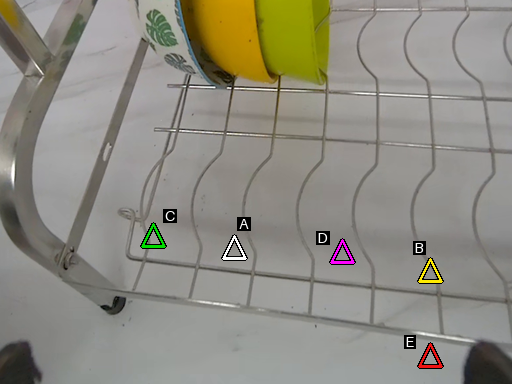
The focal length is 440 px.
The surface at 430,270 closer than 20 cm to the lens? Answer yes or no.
no
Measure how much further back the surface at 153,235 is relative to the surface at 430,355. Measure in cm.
around 5.0 cm
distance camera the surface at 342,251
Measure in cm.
around 31.5 cm
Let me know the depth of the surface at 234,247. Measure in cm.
around 32.4 cm
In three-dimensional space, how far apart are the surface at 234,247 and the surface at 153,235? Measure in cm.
around 6.2 cm
